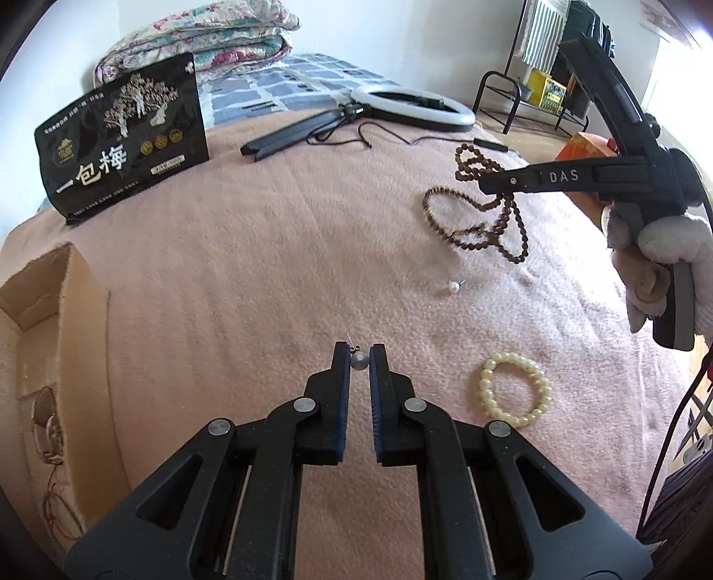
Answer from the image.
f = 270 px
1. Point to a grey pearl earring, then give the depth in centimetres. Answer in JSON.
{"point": [359, 360], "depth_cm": 11.8}
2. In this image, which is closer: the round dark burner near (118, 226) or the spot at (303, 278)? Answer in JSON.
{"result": null}
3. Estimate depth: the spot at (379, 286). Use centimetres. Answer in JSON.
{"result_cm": 19.9}
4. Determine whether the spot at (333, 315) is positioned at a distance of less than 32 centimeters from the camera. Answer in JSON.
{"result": true}
